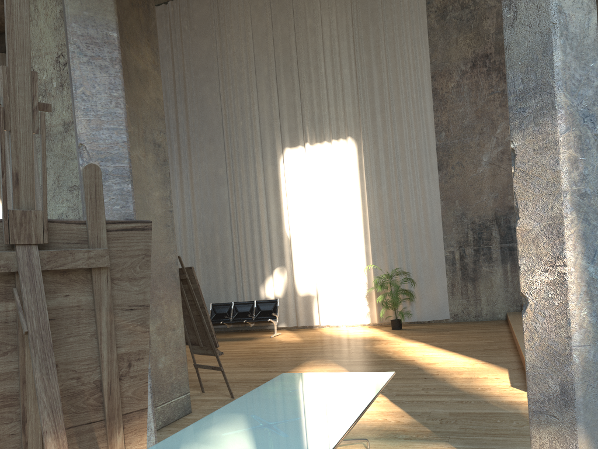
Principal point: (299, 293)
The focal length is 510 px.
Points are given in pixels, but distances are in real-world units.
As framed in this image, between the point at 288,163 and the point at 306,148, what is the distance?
0.57m

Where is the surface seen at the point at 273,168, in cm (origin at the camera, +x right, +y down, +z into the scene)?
(-64, -310, 1264)

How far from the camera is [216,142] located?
1309cm

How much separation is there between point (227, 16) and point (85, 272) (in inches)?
526

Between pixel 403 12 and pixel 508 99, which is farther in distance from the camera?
pixel 403 12

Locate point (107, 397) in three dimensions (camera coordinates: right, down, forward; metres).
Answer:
(-0.54, 0.29, 1.45)

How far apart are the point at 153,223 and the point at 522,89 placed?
349 centimetres

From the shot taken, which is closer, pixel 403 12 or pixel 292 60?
pixel 403 12

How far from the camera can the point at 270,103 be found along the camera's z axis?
1254cm

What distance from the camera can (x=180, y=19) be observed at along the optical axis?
13237mm

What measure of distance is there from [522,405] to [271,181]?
925 centimetres

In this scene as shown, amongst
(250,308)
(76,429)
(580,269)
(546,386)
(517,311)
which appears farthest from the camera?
(250,308)

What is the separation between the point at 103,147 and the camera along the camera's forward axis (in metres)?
3.43

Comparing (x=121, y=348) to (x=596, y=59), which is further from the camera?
(x=596, y=59)

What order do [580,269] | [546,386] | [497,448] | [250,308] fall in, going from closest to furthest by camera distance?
[580,269] → [546,386] → [497,448] → [250,308]

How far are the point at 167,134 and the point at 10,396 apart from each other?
1338cm

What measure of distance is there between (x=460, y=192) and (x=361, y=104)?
303 cm

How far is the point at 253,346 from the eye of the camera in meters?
10.2

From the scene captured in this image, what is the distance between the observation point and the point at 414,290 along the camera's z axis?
1167 centimetres

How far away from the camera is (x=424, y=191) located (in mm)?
11405

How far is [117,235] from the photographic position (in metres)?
1.37

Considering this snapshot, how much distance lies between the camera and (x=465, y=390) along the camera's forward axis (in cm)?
536

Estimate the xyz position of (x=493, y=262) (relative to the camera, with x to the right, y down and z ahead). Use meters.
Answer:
(4.24, -0.69, 11.19)
